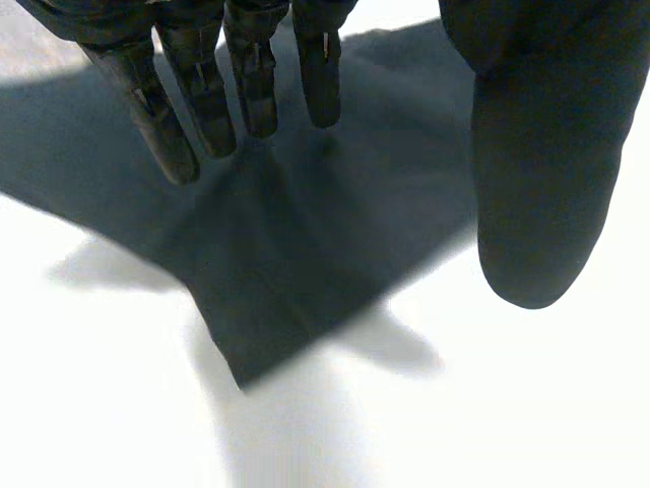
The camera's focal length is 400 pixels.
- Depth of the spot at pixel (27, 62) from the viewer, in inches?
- 23.5 in.
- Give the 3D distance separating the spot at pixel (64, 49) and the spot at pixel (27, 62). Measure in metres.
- My estimate is 0.056 m.
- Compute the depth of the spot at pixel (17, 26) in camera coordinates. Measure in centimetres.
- It's about 57.5 cm away.
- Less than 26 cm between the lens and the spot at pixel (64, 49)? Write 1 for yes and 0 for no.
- 0
